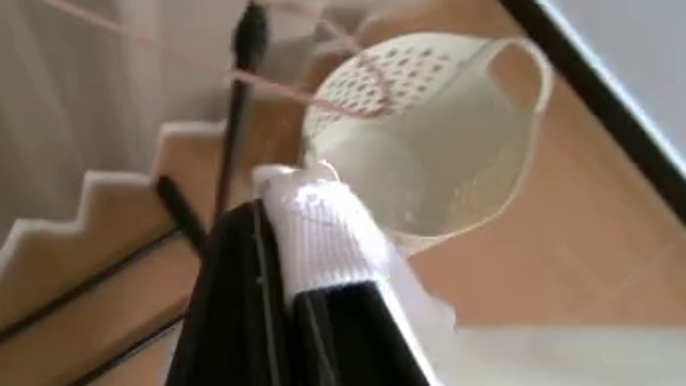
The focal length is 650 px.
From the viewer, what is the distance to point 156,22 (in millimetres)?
1100

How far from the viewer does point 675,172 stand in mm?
1668

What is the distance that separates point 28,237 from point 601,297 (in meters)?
1.272

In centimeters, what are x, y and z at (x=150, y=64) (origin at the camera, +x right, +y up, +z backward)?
(-34.7, 23.2, -115.3)

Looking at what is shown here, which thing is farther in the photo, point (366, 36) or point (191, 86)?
point (366, 36)

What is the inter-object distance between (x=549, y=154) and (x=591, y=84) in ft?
0.665

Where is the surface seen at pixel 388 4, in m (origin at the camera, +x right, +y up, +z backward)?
(0.096, 0.434, -1.597)

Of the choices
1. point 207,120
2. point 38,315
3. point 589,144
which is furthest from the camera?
point 589,144

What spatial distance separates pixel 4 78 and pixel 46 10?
0.111 metres

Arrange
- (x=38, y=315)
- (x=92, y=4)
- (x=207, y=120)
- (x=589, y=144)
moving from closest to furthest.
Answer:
(x=92, y=4), (x=38, y=315), (x=207, y=120), (x=589, y=144)

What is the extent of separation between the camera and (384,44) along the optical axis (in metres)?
1.272

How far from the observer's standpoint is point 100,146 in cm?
126.8

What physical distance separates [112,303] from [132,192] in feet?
0.845

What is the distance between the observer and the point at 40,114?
1.007 metres

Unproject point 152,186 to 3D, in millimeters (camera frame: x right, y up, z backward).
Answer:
(-426, 18, -1418)

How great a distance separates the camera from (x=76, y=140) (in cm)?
122.4

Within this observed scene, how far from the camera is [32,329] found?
1235 mm

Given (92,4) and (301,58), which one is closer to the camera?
(92,4)

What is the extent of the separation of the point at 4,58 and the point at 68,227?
584mm

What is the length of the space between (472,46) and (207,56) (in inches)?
19.55

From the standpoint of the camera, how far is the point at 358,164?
1.517 m

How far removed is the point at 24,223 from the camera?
1.312 m
